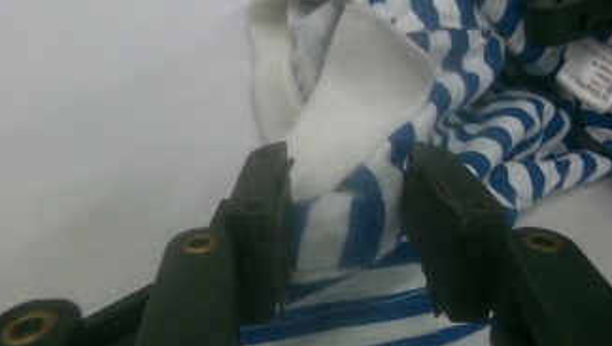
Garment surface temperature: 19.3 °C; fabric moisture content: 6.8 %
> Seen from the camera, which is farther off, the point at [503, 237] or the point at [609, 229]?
the point at [609, 229]
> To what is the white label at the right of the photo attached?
The striped garment
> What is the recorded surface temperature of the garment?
19.3 °C
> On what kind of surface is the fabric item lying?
It is lying on a plain white surface.
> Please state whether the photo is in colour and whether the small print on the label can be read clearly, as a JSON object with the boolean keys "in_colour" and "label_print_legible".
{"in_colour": true, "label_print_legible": false}
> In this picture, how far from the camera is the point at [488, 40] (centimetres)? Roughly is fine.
15 centimeters
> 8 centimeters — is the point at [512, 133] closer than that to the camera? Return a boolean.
false
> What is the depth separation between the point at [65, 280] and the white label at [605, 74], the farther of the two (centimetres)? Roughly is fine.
3 centimeters
